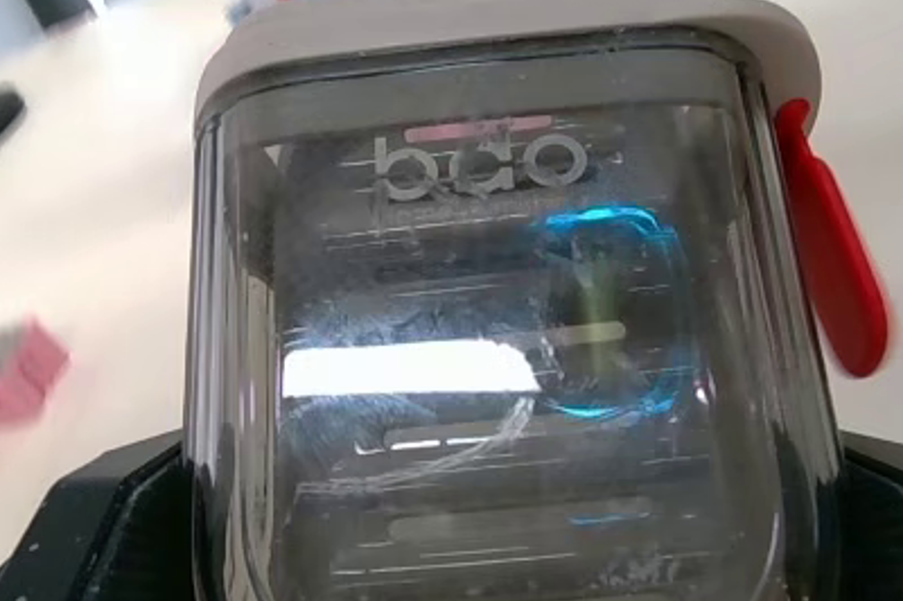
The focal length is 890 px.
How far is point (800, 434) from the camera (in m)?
0.085
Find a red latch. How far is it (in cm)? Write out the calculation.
Pixel: (843, 285)
Endpoints: (776, 119), (875, 366)
Size in pixels = √((875 − 776)² + (366 − 119)²) = 266 px
Actual size ≈ 3.1 cm
Distance = focal length × actual size ÷ size in pixels = 890 × 3.1 ÷ 266 = 10.4 cm
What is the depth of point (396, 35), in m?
0.097
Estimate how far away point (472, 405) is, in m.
0.089
